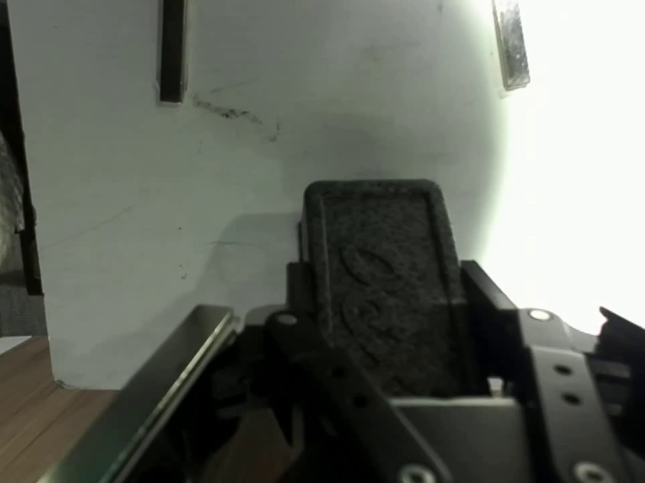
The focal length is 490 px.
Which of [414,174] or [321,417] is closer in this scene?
[321,417]

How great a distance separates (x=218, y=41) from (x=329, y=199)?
9.7cm

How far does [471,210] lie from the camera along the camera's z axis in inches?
8.52

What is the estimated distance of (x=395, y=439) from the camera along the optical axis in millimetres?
77

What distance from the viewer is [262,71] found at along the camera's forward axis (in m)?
0.214

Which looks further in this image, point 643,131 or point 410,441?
point 643,131

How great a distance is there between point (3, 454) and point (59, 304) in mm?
609

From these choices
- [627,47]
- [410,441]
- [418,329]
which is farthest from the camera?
[627,47]

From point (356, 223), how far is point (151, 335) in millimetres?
127

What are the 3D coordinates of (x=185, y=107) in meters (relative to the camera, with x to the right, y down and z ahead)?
(-0.062, -0.060, 0.218)

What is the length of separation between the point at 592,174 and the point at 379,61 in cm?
10.2

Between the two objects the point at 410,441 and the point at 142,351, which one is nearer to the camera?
the point at 410,441

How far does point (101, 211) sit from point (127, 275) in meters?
0.032

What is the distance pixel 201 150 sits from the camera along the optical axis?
220mm

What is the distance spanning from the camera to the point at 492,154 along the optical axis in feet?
0.699

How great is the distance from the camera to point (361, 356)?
0.472ft

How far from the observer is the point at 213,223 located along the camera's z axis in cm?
22.4

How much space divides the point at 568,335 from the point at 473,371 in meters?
0.029

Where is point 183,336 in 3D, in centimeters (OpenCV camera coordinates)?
(-3.2, 2.2, 11.2)

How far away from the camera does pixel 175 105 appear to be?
0.715 ft

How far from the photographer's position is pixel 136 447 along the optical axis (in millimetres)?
81

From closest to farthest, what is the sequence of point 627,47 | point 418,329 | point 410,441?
point 410,441, point 418,329, point 627,47

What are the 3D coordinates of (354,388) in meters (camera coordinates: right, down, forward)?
(0.006, 0.027, 0.091)
